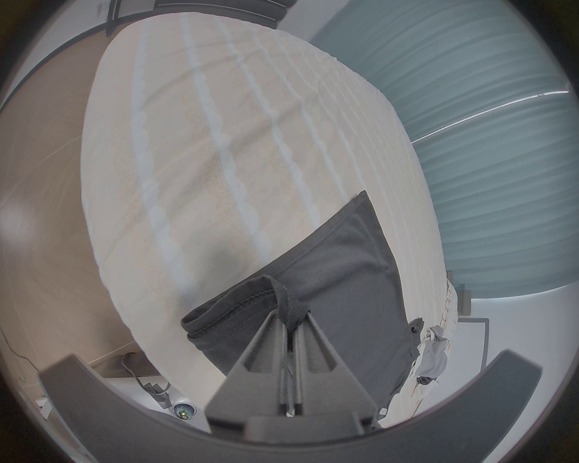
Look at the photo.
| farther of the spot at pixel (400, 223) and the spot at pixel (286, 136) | the spot at pixel (400, 223) |
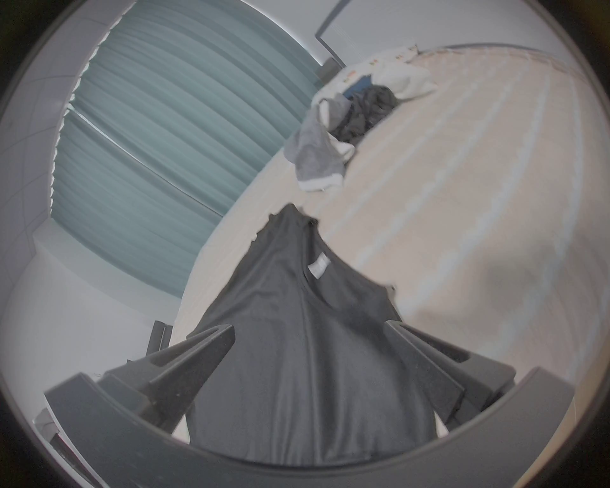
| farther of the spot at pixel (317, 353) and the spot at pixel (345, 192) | the spot at pixel (345, 192) |
